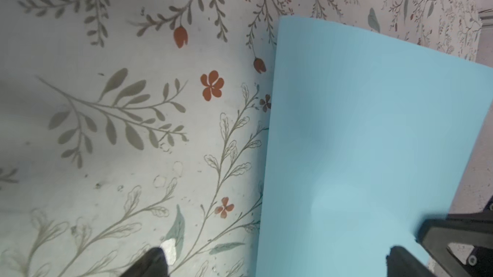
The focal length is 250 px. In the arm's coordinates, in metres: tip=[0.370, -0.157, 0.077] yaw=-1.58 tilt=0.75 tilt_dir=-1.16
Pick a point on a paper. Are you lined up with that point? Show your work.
Paper: pixel (359, 169)
Where the gripper would land if lowered vertically: (193, 189)
Gap right in the image ~ 0.059 m
Gap up in the image ~ 0.021 m
Image right, in the arm's axes = (cos(yaw), sin(yaw)) = (cos(-1.58), sin(-1.58)) = (-0.009, -1.000)
Image up, in the arm's axes = (-sin(yaw), cos(yaw)) = (1.000, -0.009)
Move = gap right * image right + gap up * image up = 0.059 * (-0.009, -1.000) + 0.021 * (1.000, -0.009) = (0.020, -0.059) m
New position = tip + move = (0.370, -0.157) + (0.020, -0.059) = (0.390, -0.216) m
Distance to move = sqrt(0.020**2 + (-0.059)**2) = 0.062 m
Lined up (within 0.02 m)? 0.062 >= 0.02, so no
